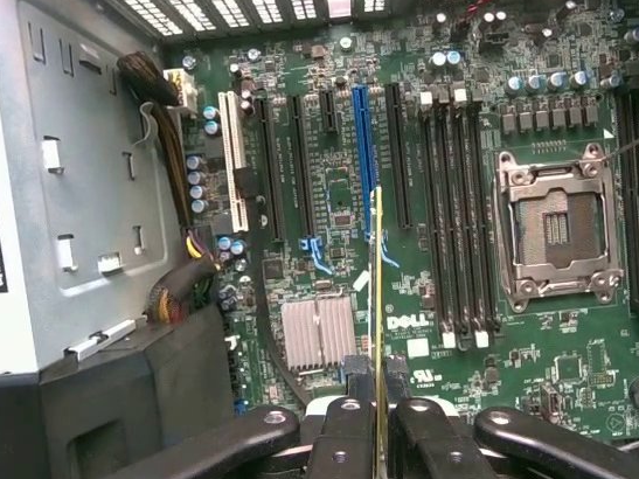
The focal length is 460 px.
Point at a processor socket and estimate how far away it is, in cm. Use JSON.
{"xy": [556, 236], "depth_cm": 29.0}
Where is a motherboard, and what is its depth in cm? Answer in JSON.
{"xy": [488, 119], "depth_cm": 28.9}
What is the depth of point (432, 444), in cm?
9.0
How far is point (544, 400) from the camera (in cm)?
29.4
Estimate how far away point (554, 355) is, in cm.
29.6
